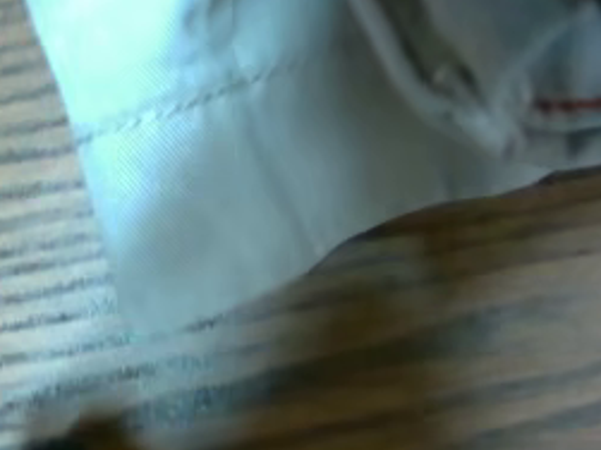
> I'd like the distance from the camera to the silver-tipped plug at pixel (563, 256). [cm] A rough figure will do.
no silver-tipped plug in this image
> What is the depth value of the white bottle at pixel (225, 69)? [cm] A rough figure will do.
no white bottle visible
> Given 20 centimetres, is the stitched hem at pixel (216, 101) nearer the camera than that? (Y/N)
Y
